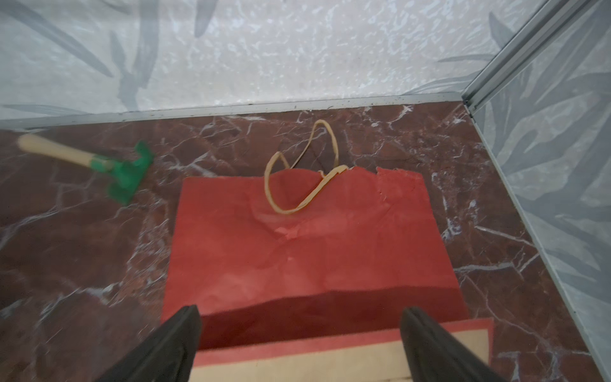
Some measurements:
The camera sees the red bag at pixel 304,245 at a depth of 24.9 cm.
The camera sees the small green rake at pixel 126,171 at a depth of 27.9 cm.
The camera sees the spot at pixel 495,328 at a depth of 25.5 cm.
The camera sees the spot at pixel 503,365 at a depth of 24.1 cm.
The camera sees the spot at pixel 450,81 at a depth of 39.2 cm.
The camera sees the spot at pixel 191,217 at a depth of 24.3 cm.
